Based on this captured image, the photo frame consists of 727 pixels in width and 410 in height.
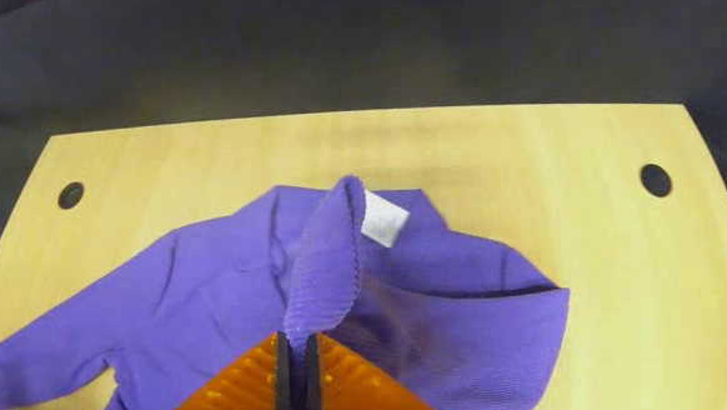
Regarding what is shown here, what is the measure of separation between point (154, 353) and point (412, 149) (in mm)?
402

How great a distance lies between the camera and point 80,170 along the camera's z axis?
52.6cm

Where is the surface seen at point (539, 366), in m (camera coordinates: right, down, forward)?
(0.166, 0.167, 0.316)

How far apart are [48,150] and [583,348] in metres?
0.870

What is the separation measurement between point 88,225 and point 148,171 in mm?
127

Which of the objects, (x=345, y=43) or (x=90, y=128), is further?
(x=90, y=128)

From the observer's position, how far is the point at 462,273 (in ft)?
1.308

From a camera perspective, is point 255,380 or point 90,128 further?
point 90,128

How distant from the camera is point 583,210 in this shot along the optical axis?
433mm

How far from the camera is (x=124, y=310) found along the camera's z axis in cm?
38.7

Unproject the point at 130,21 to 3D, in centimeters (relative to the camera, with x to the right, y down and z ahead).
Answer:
(-22.6, -20.7, 31.2)

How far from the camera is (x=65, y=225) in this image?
0.466 m

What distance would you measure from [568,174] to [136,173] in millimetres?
592

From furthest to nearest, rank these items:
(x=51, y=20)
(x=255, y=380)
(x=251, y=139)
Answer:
(x=251, y=139) > (x=51, y=20) > (x=255, y=380)

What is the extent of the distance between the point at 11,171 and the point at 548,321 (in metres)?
0.932

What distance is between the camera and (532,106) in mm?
527

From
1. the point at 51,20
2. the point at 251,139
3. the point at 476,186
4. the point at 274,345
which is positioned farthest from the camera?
the point at 251,139

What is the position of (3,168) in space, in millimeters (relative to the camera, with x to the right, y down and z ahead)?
(-716, -67, 565)

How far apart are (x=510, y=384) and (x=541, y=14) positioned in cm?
38.6

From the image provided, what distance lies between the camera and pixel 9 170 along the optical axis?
22.71 inches

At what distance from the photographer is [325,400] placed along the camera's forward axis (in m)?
0.101

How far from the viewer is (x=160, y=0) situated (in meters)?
0.291

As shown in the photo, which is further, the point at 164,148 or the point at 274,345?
the point at 164,148
